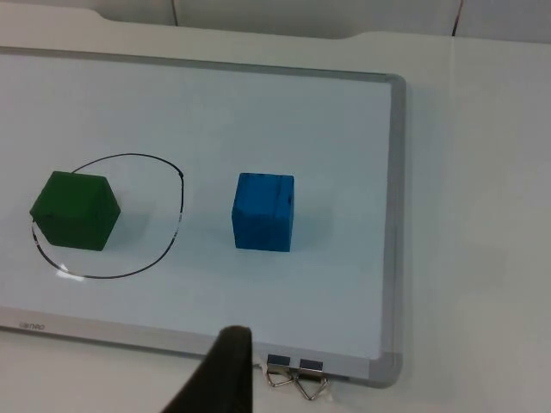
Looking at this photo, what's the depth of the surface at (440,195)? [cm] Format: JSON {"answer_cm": 51.3}
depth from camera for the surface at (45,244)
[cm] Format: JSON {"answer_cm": 47.9}
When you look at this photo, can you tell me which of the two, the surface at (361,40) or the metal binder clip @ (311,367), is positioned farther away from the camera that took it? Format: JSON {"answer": "surface at (361,40)"}
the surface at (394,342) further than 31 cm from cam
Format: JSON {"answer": true}
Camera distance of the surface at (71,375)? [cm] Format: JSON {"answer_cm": 40.4}
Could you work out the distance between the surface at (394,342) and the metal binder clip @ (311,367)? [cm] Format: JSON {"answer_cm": 7.1}
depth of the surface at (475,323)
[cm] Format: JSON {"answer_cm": 42.2}
